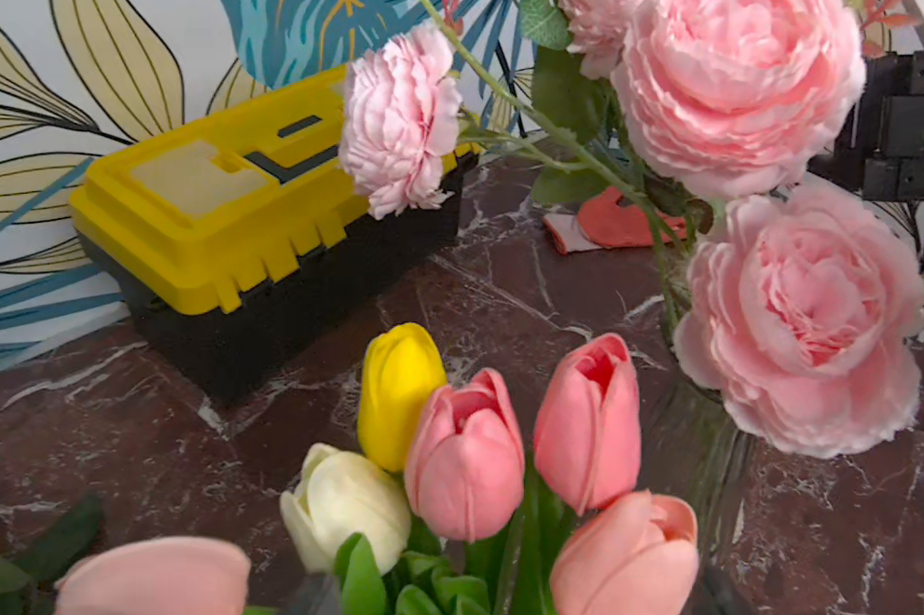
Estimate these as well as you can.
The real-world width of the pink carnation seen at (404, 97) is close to 4.5 cm.
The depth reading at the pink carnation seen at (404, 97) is 24.1 cm.
